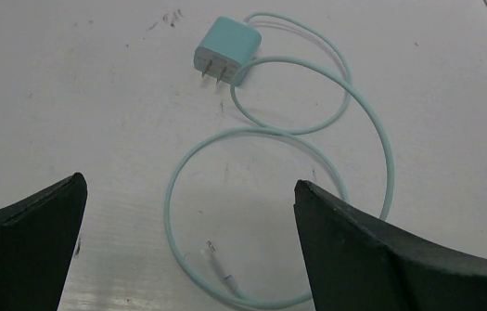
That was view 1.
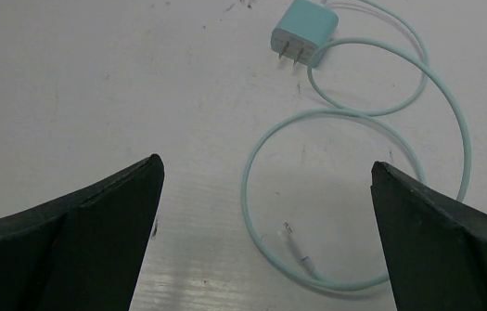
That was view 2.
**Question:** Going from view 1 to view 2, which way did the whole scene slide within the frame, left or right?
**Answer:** Right

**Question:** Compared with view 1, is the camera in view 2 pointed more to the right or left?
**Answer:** Left

